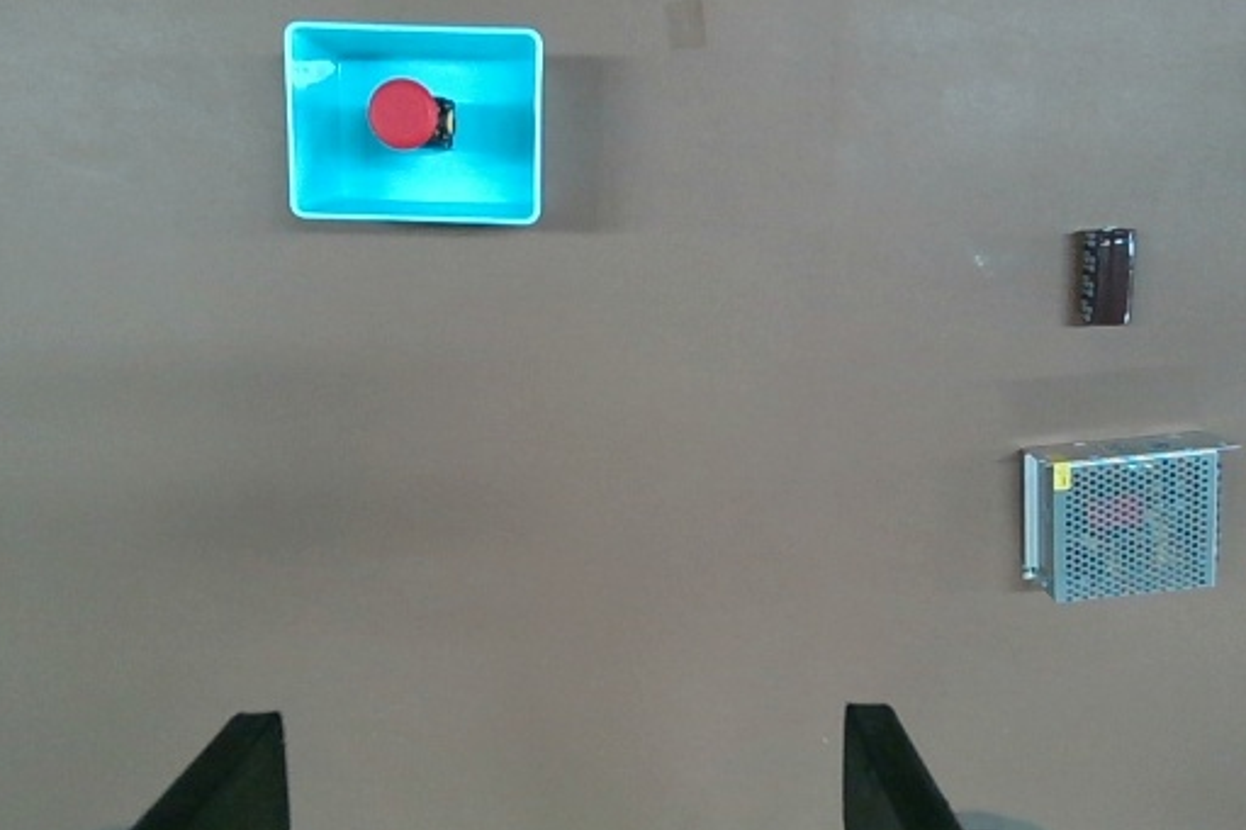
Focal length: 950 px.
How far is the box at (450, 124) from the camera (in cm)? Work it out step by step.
Physical size ~ 15.2 cm
Edge pixels: (289, 121), (542, 126)
Apparent size = sqrt((542 - 289)**2 + (126 - 121)**2) = 253 px
Distance = focal length * physical size / apparent size = 950 * 15.2 / 253 = 57.1 cm
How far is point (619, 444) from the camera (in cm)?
64.1
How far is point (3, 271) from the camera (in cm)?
61.3
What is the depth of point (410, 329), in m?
0.62
